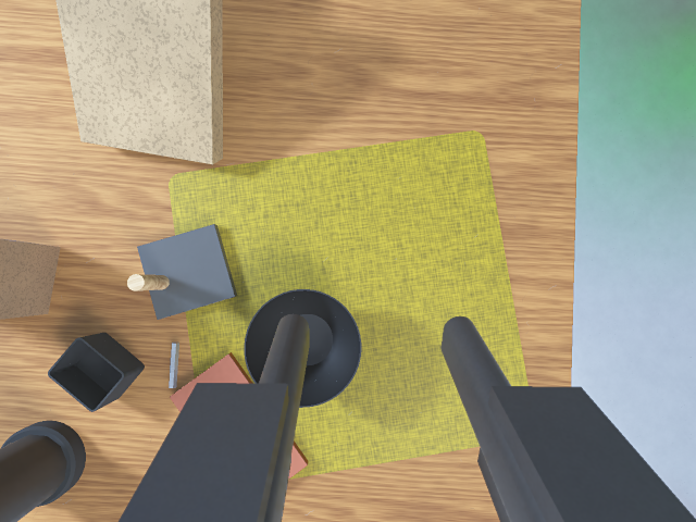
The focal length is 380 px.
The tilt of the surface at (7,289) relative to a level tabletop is 90°.
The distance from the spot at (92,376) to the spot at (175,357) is 4.1 inches.
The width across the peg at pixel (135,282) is 0.7 inches.
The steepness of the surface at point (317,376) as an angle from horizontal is 54°.
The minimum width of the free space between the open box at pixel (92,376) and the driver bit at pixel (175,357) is 1.3 inches.
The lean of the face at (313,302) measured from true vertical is 33°.
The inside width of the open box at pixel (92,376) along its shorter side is 2.0 inches.
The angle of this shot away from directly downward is 3°.
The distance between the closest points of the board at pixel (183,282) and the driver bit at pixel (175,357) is 1.2 inches.
